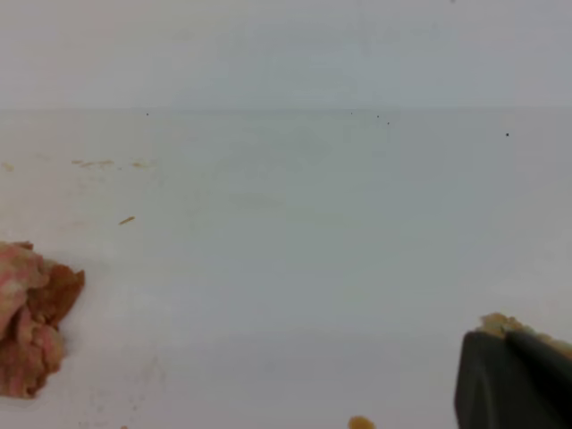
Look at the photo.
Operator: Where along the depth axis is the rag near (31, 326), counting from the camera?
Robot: 31.0 centimeters
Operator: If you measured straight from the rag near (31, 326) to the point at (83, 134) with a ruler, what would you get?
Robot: 28.7 centimeters
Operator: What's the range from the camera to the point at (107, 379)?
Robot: 31.0 centimeters
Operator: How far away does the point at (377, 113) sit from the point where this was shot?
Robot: 59.5 centimeters
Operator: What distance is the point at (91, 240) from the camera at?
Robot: 40.9 centimeters
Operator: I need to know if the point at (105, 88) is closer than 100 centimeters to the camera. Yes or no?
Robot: Yes
